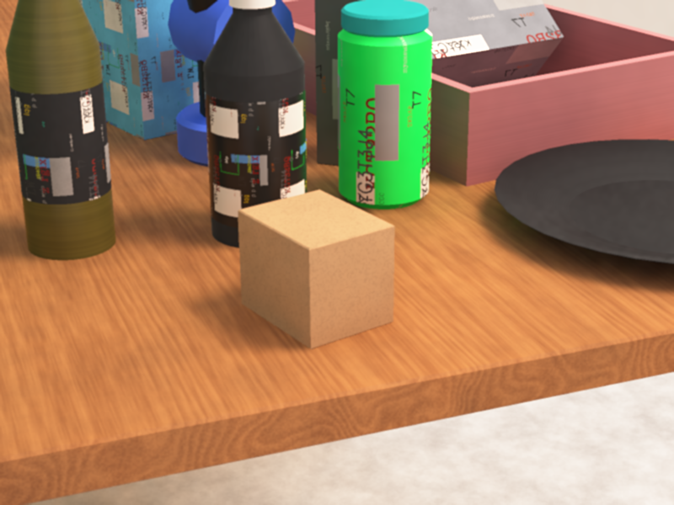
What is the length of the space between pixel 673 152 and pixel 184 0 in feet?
1.342

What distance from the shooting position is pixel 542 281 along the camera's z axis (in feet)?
2.597

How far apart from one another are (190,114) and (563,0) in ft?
8.482

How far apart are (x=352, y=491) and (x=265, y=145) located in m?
1.395

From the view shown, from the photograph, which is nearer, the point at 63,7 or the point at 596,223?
the point at 63,7

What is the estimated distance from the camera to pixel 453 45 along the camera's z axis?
3.637 ft

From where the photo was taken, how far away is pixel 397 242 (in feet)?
2.798

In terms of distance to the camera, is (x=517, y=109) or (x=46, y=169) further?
(x=517, y=109)

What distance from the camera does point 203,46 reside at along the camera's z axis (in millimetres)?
970

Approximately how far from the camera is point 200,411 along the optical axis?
644mm

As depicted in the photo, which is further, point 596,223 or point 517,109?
point 517,109

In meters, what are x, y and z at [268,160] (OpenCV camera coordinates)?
(-0.046, -0.061, 0.820)

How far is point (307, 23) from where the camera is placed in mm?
1264

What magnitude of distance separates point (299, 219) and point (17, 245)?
238mm

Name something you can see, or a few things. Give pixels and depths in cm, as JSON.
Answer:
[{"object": "bottle", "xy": [253, 116], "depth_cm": 80.7}, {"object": "box", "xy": [317, 267], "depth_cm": 68.9}]

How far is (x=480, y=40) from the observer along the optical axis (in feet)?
3.686

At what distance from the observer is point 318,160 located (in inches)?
39.61

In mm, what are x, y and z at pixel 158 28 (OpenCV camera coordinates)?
(-151, -190, 1044)
